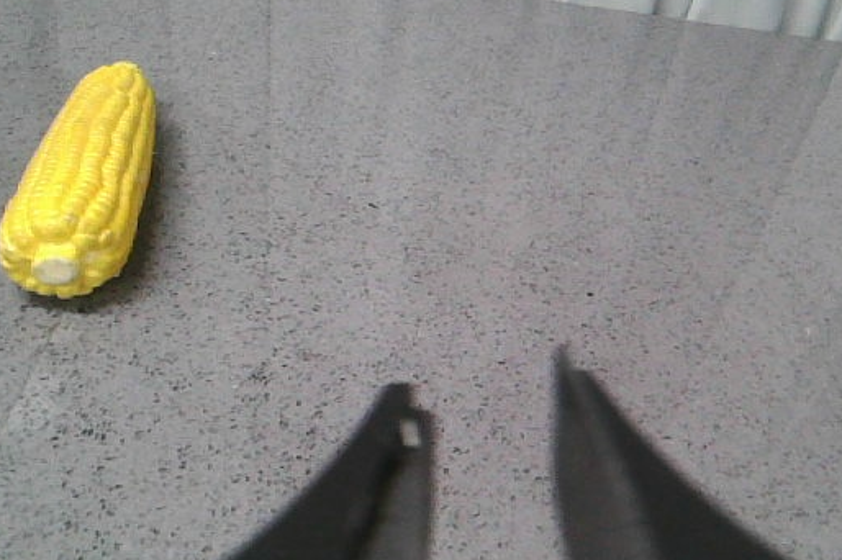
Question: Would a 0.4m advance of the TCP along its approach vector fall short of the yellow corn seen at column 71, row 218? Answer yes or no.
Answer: no

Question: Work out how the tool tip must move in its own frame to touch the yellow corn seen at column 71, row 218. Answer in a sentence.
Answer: The hand-frame displacement from the fingertips to the yellow corn seen at column 71, row 218 is 16cm to the left, 4cm down and 20cm forward.

